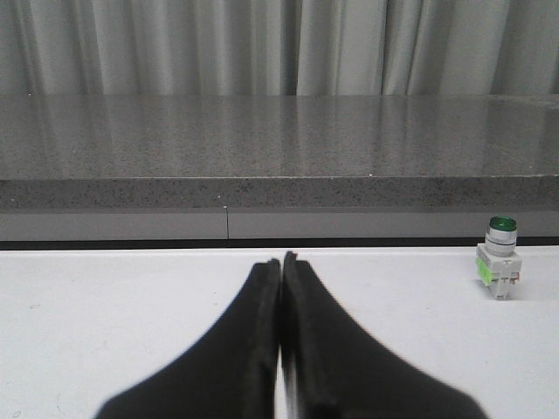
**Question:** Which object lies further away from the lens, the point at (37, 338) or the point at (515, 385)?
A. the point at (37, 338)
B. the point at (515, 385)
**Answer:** A

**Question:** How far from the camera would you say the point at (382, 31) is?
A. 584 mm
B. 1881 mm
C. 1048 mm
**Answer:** C

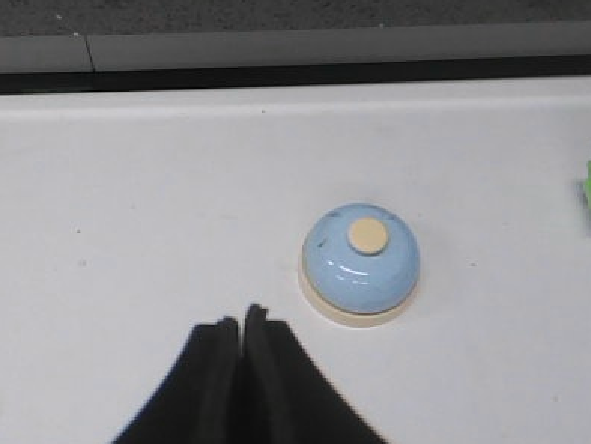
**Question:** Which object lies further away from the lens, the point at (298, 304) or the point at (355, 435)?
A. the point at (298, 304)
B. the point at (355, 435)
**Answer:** A

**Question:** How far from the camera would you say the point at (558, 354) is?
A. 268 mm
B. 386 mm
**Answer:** B

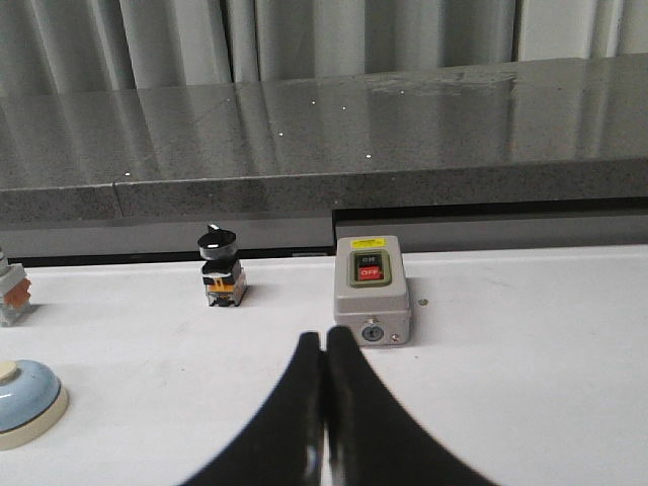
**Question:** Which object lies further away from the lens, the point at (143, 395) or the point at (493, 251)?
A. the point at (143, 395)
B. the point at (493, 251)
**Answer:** B

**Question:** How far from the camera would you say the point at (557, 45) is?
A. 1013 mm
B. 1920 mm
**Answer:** A

